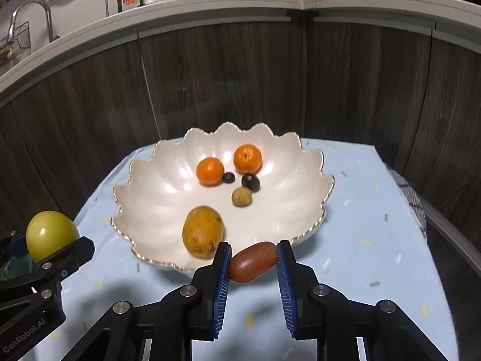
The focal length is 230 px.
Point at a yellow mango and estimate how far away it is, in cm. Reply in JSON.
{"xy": [203, 231], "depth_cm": 24.2}
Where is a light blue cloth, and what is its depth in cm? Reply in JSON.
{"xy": [359, 229], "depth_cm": 27.2}
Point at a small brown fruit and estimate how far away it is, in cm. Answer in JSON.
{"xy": [241, 196], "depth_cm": 30.4}
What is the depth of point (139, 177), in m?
0.31
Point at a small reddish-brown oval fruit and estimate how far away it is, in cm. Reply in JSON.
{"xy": [252, 262], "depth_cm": 10.8}
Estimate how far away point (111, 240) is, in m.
0.28
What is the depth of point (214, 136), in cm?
38.7
